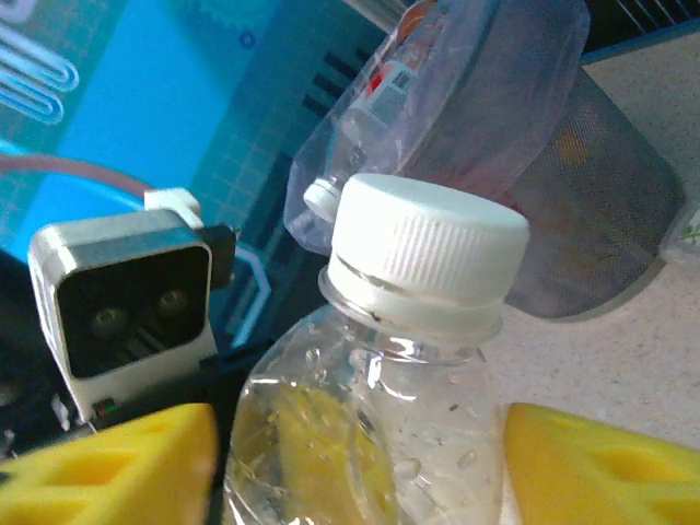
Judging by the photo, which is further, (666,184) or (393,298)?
(666,184)

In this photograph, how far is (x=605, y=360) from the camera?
1.316 feet

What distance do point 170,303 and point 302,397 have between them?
0.067 m

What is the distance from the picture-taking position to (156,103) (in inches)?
26.77

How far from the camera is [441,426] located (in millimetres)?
86

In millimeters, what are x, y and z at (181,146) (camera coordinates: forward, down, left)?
(703, -200, 281)

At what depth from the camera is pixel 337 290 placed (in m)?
0.088

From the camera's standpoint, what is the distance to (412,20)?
1.332 feet

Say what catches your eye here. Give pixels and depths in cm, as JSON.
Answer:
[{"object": "white cap", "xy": [426, 246], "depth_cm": 7.8}]

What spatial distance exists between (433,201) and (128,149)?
725 millimetres

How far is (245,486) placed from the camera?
0.092 meters

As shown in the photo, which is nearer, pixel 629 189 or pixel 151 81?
pixel 629 189

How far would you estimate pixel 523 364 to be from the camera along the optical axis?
1.573 feet

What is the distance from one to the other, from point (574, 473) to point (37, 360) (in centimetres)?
20.2

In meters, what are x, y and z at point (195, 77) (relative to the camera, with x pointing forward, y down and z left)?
(0.691, -0.309, 0.254)

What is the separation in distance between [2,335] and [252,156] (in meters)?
0.615

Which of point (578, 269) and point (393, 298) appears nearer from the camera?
point (393, 298)

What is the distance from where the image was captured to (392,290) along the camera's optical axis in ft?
0.265
